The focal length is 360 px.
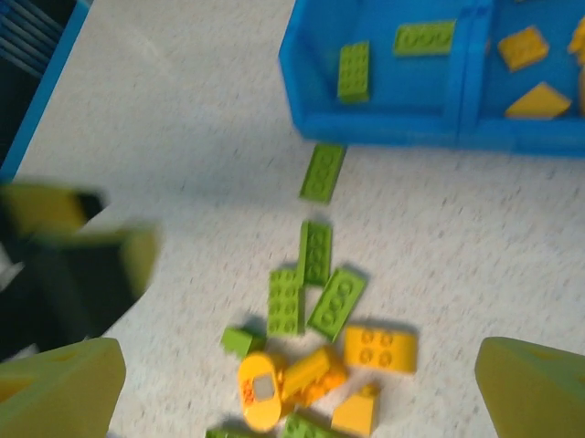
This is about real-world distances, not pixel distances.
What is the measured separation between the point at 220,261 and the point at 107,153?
0.290 m

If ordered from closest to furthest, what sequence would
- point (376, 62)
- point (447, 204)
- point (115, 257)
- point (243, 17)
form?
point (115, 257)
point (447, 204)
point (376, 62)
point (243, 17)

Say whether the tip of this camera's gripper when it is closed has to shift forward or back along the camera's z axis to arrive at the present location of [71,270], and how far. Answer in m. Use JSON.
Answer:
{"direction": "forward", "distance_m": 0.068}

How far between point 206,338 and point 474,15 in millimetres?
379

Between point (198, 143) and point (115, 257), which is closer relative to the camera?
point (115, 257)

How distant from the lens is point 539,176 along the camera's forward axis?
30.7 cm

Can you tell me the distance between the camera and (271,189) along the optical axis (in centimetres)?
41.1

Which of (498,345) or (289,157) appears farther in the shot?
(289,157)

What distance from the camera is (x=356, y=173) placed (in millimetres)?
375

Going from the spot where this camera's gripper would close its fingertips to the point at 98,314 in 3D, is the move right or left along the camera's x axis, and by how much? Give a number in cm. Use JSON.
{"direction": "left", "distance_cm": 9.8}

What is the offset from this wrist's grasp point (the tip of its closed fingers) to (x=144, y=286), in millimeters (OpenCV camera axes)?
(-82, 0, 100)

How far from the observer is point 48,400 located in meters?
0.067

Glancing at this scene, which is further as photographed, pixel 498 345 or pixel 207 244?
pixel 207 244

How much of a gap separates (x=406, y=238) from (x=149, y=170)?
1.180 feet

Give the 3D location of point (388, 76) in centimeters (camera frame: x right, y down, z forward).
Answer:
(10.3, -16.1, 39.0)

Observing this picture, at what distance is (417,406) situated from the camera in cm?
29.3

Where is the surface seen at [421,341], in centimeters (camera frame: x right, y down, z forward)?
(11.0, 10.2, 30.5)

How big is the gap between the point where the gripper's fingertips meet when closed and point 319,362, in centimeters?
22.5

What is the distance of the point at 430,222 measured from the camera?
1.088 feet

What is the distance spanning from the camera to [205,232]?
43.0cm

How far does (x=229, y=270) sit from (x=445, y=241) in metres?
0.226

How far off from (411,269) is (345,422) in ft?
0.460

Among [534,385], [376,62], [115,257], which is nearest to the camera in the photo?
[534,385]

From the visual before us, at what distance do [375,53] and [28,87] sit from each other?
690mm

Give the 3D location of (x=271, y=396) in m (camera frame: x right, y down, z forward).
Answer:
(-0.019, 0.151, 0.308)

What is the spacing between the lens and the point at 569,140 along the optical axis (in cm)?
26.6

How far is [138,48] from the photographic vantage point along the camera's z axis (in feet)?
1.964
